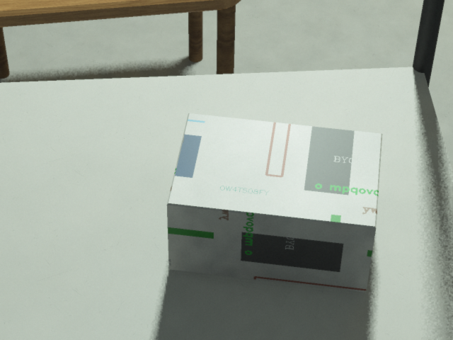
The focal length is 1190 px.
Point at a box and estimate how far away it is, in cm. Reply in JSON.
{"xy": [274, 202], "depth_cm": 68.3}
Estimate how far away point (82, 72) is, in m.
2.328
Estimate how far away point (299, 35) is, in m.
2.417
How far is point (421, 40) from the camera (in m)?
0.834
